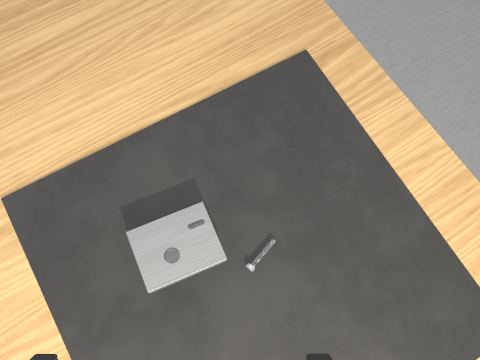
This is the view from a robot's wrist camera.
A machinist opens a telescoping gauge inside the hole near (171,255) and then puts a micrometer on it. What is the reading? 1.5 centimetres
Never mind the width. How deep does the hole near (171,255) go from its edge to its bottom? 1.0 centimetres
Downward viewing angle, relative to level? 70 degrees
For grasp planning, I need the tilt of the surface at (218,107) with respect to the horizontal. 0 degrees
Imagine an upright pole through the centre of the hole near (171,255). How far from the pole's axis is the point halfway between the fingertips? 6.9 centimetres
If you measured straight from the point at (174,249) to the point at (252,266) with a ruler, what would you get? 7.8 centimetres
